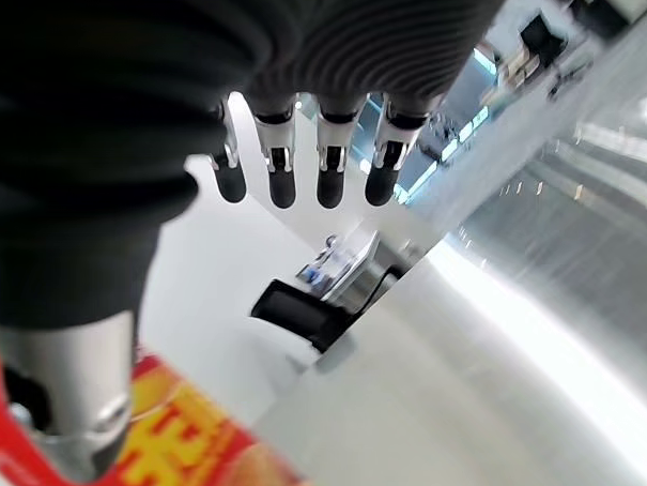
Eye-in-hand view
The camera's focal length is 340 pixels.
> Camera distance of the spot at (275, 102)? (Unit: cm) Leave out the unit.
12.3
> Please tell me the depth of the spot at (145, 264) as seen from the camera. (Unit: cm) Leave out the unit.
5.6
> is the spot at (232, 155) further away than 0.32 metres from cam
Nope
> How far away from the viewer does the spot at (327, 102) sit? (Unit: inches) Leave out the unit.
5.0
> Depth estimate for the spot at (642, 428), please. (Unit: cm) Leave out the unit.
21.3
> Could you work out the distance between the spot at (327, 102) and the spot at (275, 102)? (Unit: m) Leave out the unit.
0.019
